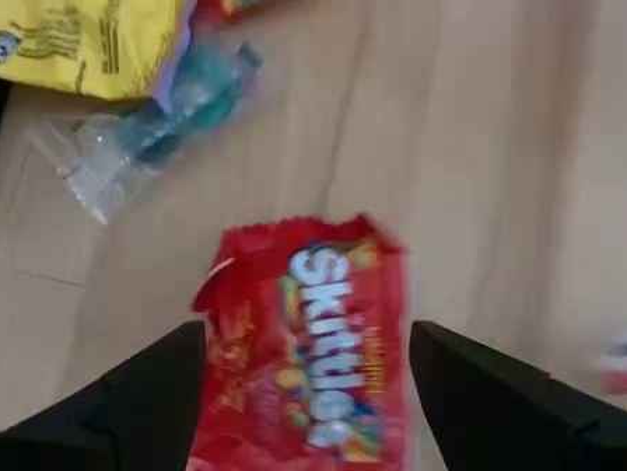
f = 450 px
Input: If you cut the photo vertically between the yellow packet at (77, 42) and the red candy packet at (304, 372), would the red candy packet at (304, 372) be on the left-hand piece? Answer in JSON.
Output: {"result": "no"}
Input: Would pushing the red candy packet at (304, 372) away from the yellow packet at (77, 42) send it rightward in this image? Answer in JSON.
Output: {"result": "yes"}
